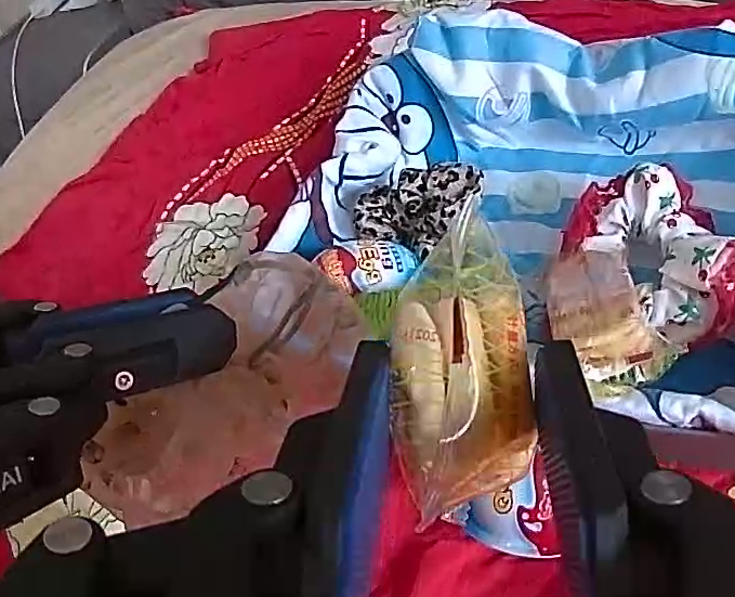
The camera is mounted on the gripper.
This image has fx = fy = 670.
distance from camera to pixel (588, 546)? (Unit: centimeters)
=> 6.9 cm
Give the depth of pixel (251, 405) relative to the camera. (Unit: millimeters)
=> 158 mm
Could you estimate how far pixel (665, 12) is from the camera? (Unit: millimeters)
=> 455 mm
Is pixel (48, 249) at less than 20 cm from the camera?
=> no
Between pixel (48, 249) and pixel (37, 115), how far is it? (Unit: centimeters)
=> 57.9 cm
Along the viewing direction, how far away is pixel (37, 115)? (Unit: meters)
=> 0.920 m
